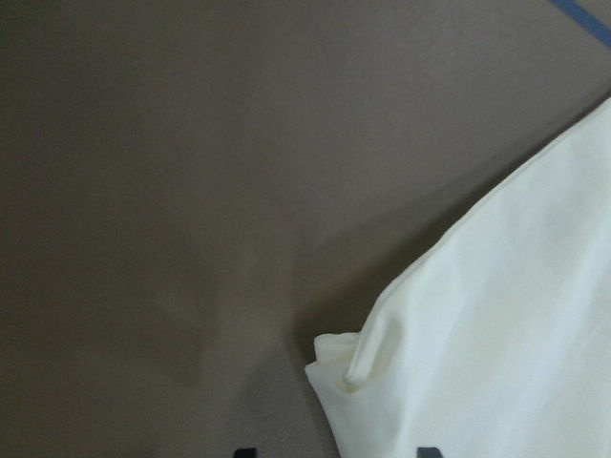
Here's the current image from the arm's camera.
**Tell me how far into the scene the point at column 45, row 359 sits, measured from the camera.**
0.155 metres

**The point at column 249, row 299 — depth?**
0.171 metres

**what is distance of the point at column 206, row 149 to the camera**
0.165 metres

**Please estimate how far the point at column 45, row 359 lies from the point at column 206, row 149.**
0.094 metres

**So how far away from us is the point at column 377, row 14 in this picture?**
0.178 metres

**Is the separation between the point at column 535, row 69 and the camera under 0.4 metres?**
Yes

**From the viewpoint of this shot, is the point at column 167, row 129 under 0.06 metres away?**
No

